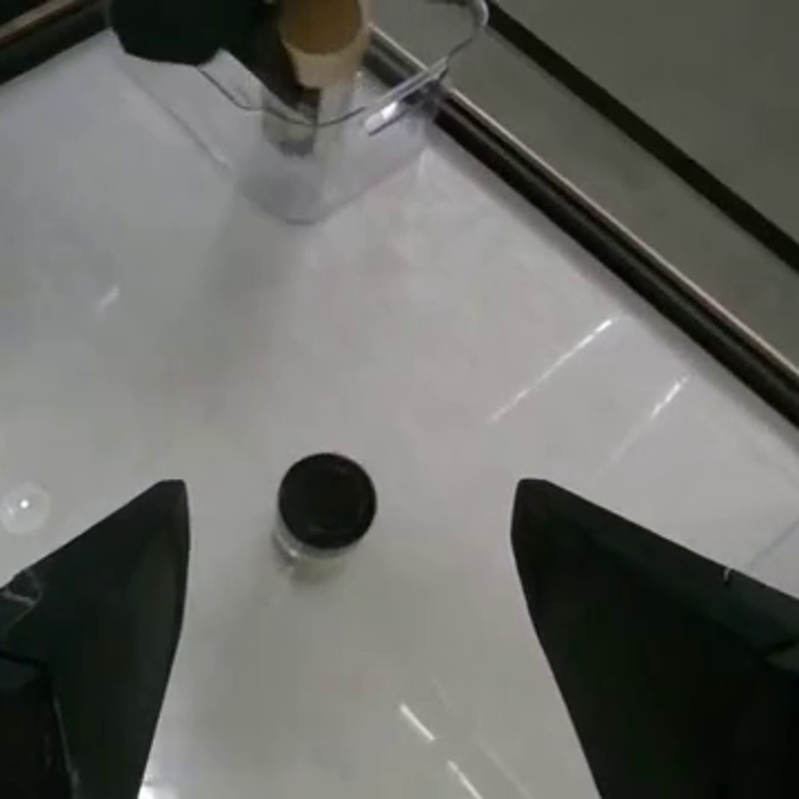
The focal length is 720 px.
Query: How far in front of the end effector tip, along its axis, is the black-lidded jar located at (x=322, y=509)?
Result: 18.6 cm in the pointing direction.
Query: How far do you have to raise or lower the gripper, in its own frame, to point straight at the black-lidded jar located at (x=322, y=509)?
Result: You'd move 10.3 cm down.
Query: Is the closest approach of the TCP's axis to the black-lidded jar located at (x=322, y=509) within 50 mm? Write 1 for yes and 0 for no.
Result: 0
